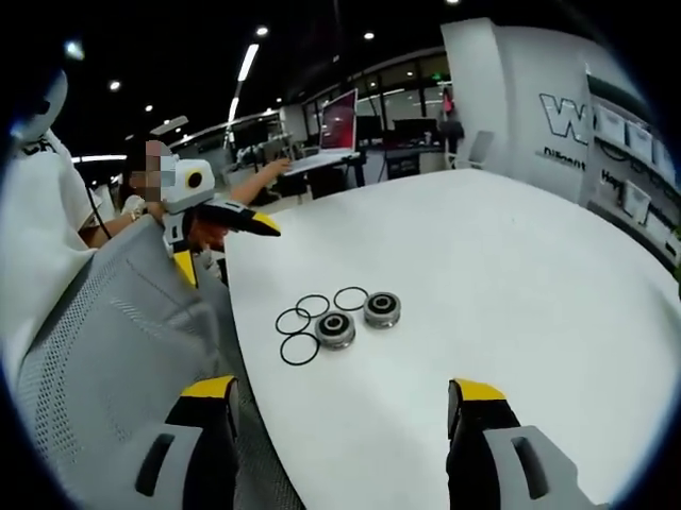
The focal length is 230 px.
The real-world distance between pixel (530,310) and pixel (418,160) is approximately 228.6 centimetres.
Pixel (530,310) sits 21.0 centimetres from the camera.
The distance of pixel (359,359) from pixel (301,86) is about 508.8 centimetres.
